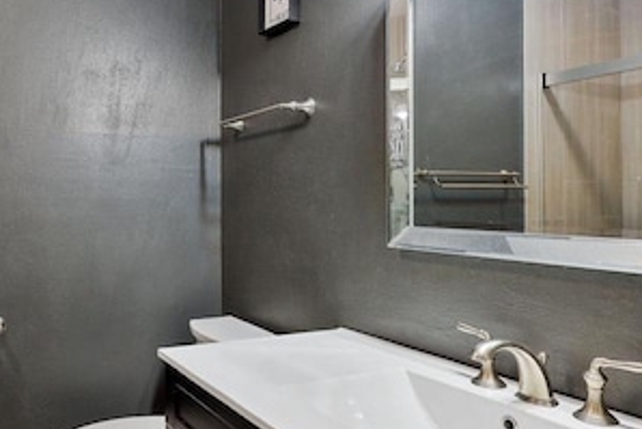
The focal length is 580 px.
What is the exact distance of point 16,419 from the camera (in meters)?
1.84

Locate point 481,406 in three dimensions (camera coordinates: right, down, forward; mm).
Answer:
(259, 327, 1112)

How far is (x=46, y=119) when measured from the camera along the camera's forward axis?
1865mm

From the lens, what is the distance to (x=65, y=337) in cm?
193

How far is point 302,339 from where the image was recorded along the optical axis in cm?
149

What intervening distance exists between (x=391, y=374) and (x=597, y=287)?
0.40m

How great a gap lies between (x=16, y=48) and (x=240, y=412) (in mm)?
1507

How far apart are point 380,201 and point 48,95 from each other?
3.90 ft

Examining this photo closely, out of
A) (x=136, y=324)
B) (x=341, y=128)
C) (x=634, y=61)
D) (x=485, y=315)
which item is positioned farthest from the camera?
(x=136, y=324)

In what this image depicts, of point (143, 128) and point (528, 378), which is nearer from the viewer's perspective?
point (528, 378)

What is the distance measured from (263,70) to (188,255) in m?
0.75

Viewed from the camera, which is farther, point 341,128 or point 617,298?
point 341,128

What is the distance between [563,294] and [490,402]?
0.23 m

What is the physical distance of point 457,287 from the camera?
135 cm

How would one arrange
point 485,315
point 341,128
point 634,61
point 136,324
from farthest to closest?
point 136,324, point 341,128, point 485,315, point 634,61

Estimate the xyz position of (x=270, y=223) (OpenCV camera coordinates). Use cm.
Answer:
(-18, 3, 198)

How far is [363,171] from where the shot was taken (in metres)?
1.61

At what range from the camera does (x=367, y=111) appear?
1.59 metres

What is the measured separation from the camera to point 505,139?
1.28 metres

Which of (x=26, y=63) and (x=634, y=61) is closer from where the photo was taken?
(x=634, y=61)

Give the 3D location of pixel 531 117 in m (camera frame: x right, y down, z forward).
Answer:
(0.38, -0.19, 1.22)

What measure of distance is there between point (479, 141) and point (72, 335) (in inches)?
57.5

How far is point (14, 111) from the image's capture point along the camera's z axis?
5.91 ft
